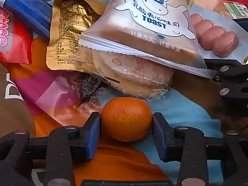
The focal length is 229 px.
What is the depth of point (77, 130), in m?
0.110
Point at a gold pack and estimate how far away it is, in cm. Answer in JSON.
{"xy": [66, 33], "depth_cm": 19.5}
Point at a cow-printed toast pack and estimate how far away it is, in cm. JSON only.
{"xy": [149, 18], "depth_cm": 19.0}
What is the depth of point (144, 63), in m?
0.170
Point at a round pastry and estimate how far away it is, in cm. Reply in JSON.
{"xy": [133, 73], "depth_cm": 16.7}
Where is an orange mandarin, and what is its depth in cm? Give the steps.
Position in the image: (126, 125)
Endpoints: (126, 97), (126, 142)
Size in pixels = 142 - 97 = 45 px
True size ≈ 2.9 cm
Distance from the camera = focal length * true size / size in pixels = 229 * 2.9 / 45 = 14.8 cm
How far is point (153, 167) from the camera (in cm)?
13.7
